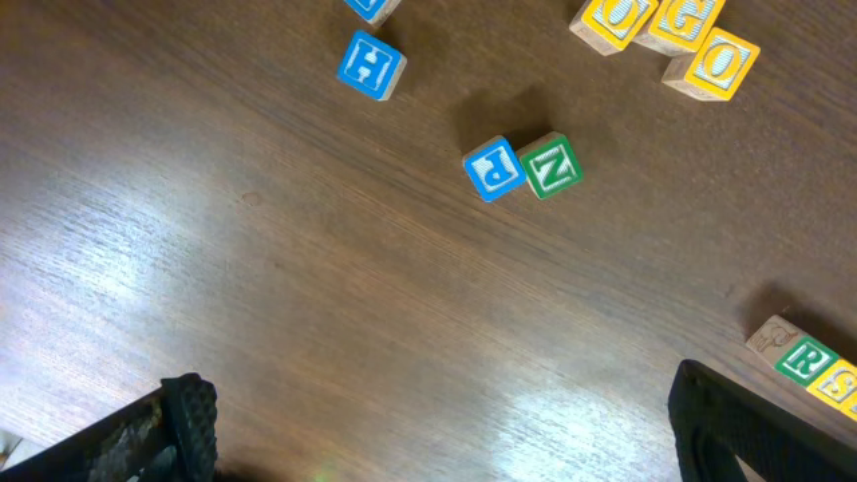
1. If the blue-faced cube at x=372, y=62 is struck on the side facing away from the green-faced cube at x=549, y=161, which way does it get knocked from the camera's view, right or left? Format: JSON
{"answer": "right"}
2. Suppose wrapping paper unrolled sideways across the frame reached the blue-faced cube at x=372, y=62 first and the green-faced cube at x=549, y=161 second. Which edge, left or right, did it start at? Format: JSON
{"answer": "left"}
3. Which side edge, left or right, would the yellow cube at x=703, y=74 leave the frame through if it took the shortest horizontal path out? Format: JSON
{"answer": "right"}
